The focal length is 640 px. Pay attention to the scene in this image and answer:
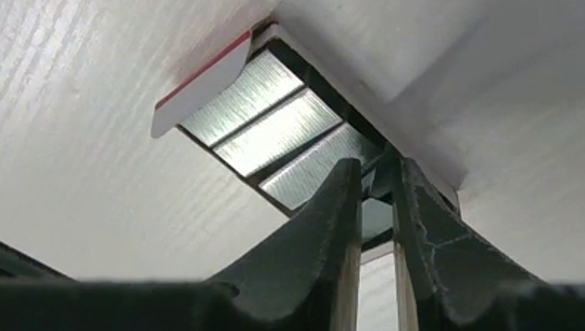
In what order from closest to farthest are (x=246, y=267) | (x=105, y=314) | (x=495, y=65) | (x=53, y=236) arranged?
(x=105, y=314)
(x=246, y=267)
(x=495, y=65)
(x=53, y=236)

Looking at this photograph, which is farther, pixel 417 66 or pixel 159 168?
pixel 159 168

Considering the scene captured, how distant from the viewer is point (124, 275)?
24.1 cm

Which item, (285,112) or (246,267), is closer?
(246,267)

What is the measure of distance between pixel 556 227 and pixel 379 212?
49 millimetres

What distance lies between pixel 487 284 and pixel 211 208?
5.24 inches

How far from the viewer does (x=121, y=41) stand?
0.161 m

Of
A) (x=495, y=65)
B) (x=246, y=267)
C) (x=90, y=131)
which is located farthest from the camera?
(x=90, y=131)

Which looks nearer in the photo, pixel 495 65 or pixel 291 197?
pixel 495 65

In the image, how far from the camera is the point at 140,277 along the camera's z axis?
0.238m

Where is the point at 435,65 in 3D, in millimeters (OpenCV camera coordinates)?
(32, -23, 140)

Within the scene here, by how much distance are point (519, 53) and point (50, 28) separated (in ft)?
0.372

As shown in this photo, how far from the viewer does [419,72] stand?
5.60 inches

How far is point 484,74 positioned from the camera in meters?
0.138

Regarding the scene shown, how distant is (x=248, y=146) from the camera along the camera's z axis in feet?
0.533

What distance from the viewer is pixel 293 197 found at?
172 mm

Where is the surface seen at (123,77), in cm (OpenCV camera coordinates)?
(-4.3, -2.3, 16.9)

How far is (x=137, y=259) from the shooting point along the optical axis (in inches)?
9.10

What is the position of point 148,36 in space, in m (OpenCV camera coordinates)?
(-0.034, -0.031, 0.157)

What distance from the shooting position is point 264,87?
0.148 m

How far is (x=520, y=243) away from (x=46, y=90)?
13.6 centimetres

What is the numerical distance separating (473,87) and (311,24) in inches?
1.56

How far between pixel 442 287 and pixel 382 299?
14.0 cm
